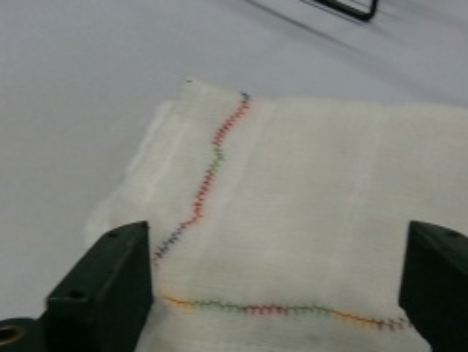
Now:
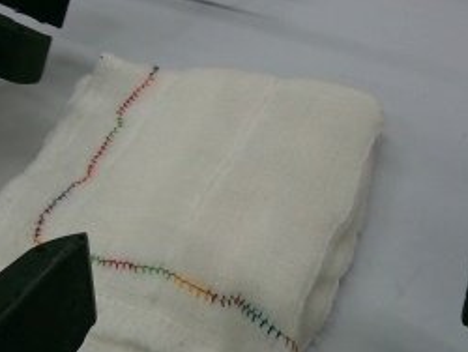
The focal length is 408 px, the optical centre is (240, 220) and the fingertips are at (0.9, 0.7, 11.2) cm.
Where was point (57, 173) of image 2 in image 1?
[159, 208]
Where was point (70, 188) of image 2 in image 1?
[180, 229]
